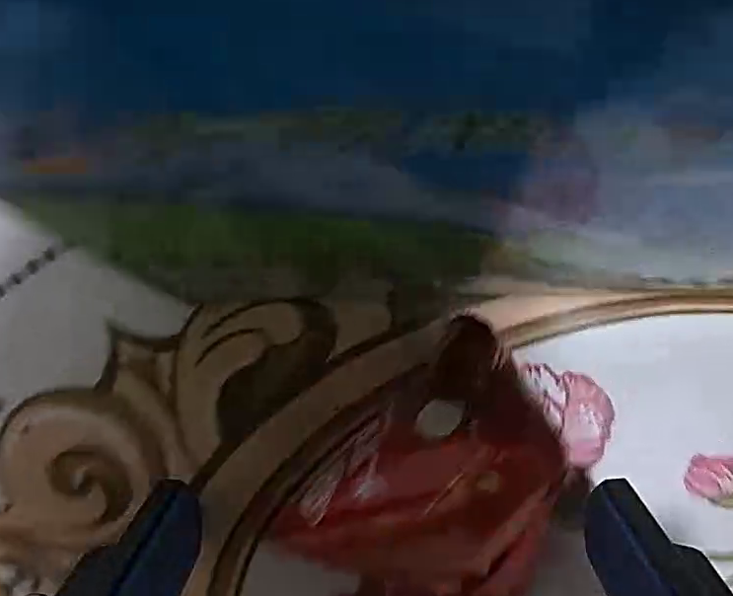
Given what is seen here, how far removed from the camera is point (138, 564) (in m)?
0.085

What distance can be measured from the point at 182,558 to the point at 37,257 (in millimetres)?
71

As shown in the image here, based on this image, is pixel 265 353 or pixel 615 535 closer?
pixel 615 535

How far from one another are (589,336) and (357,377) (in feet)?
0.165

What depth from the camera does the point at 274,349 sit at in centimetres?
12.4

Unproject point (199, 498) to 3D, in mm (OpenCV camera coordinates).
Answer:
(-35, 41, 118)

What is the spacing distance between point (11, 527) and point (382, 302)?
0.328 feet

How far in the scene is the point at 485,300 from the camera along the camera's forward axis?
0.125 m

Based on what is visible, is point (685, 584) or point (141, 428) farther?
point (141, 428)

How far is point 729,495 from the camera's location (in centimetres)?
11.8

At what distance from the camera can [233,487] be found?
11.9 centimetres

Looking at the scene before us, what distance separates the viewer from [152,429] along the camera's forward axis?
0.387 feet

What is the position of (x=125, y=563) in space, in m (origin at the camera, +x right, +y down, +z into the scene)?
(-0.038, 0.041, 0.083)

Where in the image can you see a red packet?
[436,492]

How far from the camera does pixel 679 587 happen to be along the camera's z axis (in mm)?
75

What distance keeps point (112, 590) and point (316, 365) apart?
0.203 ft

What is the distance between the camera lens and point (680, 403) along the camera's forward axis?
121mm
